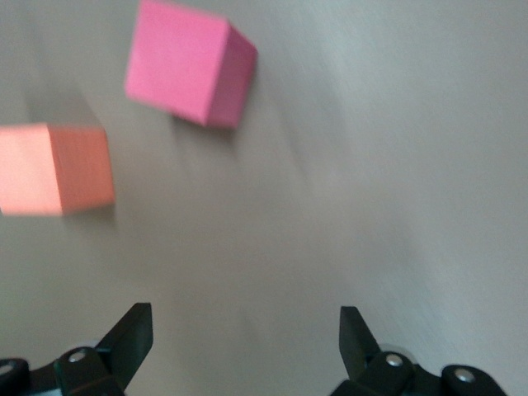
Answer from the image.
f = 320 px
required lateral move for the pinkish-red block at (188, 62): Left.
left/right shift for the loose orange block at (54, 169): Left by 5.7 inches.
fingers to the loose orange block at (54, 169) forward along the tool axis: 3.0 inches.
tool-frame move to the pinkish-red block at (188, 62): Left by 1.5 inches, up by 5.7 inches, forward by 1.7 inches.
